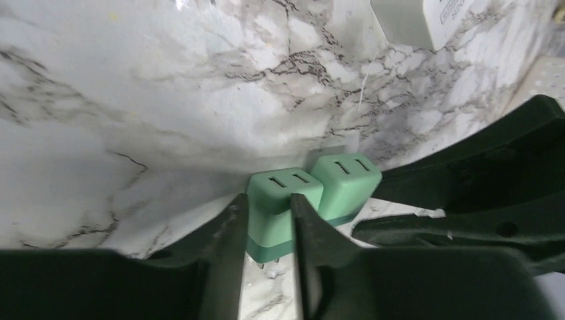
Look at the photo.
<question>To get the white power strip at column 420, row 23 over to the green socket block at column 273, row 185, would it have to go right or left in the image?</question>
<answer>Left.</answer>
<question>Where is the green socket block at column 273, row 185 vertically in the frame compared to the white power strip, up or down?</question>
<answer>Down.</answer>
